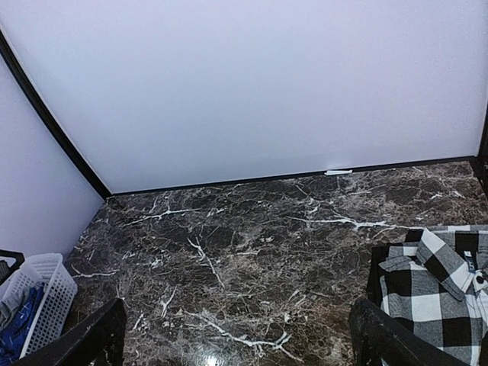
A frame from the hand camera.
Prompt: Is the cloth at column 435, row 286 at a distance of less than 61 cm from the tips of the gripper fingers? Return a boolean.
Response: True

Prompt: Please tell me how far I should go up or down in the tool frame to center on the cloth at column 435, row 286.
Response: 13.6 cm down

